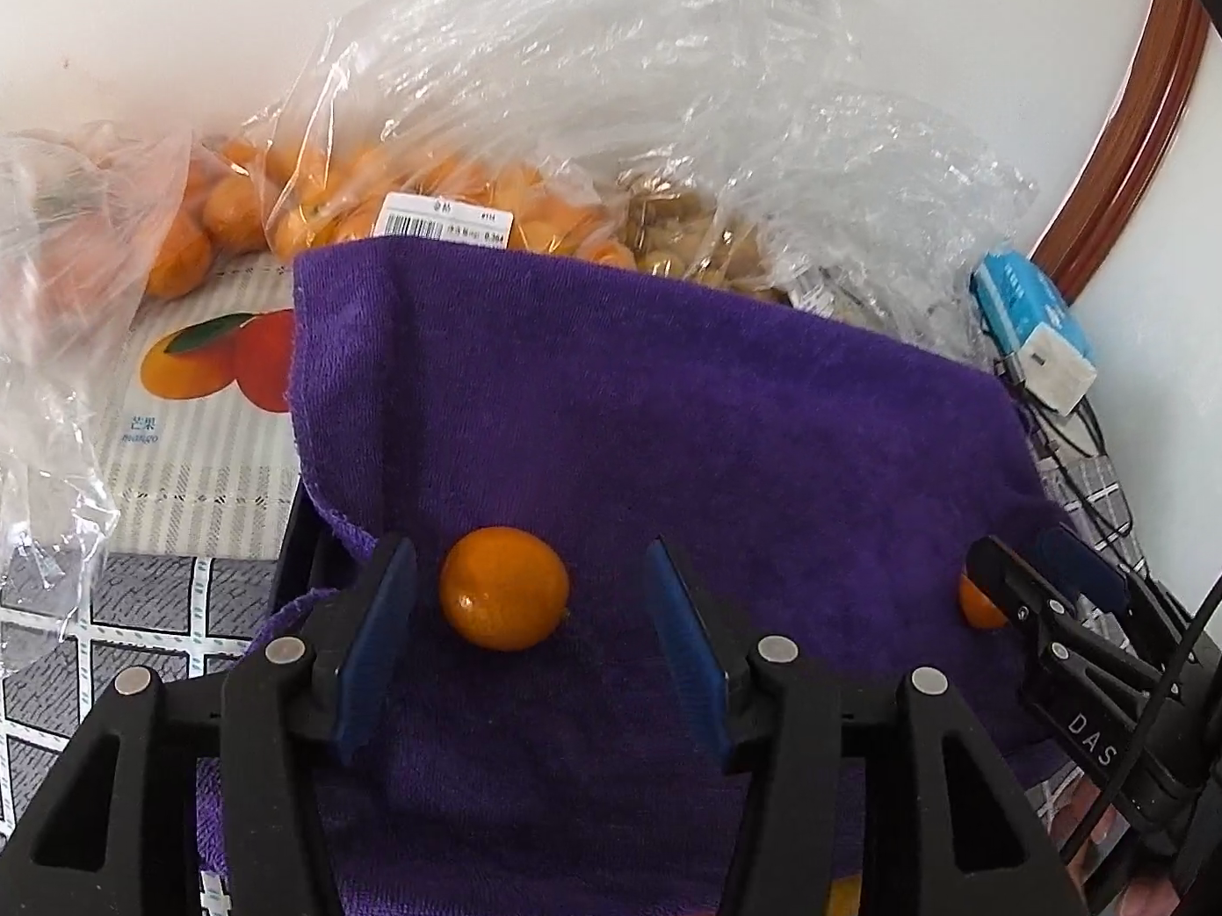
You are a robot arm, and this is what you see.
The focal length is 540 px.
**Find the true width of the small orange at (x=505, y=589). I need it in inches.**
1.3in.

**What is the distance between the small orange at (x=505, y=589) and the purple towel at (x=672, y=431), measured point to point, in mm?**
99mm.

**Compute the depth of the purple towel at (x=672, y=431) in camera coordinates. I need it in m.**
0.198m.

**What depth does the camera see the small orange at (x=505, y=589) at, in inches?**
5.0in.

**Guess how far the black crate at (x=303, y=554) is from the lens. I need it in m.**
0.121m.

